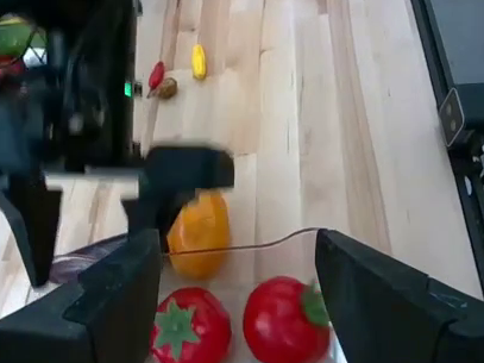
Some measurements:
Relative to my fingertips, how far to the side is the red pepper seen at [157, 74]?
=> Approximately 7.4 centimetres to the left.
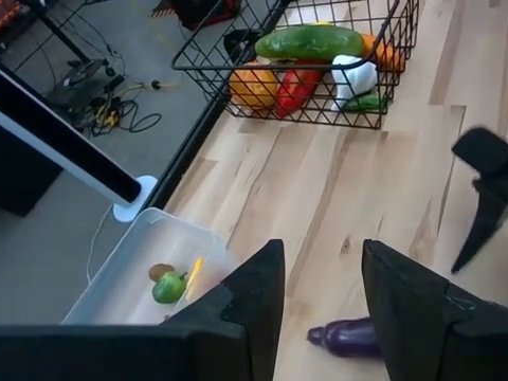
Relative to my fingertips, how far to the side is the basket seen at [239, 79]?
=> Approximately 8.7 centimetres to the left.
